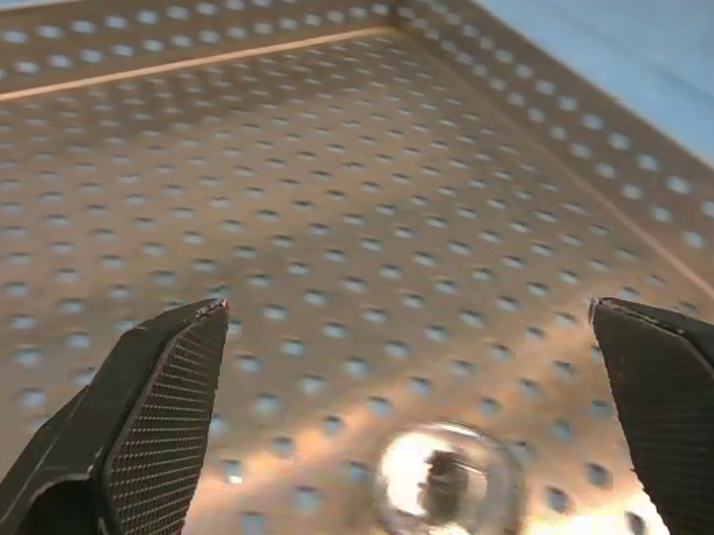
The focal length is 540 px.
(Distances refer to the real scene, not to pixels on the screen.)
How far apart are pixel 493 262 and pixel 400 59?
14.5 centimetres

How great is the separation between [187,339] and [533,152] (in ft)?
0.70

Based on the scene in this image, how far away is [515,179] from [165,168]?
0.15 meters

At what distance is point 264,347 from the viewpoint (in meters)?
0.18

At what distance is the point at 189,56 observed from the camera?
0.892 feet

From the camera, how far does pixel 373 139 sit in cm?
24.9

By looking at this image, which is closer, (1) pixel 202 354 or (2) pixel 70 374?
(1) pixel 202 354

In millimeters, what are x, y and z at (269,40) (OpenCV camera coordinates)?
(-47, -122, 285)

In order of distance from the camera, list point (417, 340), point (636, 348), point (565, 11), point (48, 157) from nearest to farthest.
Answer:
point (636, 348) → point (417, 340) → point (48, 157) → point (565, 11)

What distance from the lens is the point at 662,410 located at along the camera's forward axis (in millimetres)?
80

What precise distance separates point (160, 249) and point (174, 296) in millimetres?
24

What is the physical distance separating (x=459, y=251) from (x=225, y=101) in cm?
13.5

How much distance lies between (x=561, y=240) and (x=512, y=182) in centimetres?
3.6

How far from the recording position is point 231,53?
28.0 cm

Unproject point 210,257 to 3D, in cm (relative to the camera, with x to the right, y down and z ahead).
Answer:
(-5.5, -0.4, 20.1)

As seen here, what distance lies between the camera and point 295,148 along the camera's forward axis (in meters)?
0.24

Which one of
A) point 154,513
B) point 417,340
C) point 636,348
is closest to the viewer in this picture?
point 154,513

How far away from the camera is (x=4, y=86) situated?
244 mm

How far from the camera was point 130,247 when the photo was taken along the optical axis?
0.661 feet

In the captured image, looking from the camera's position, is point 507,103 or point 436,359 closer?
point 436,359

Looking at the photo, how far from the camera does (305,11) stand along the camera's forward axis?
11.19 inches

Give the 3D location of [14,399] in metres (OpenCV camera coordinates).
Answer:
(-0.102, 0.039, 0.159)

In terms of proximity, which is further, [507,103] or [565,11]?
[565,11]
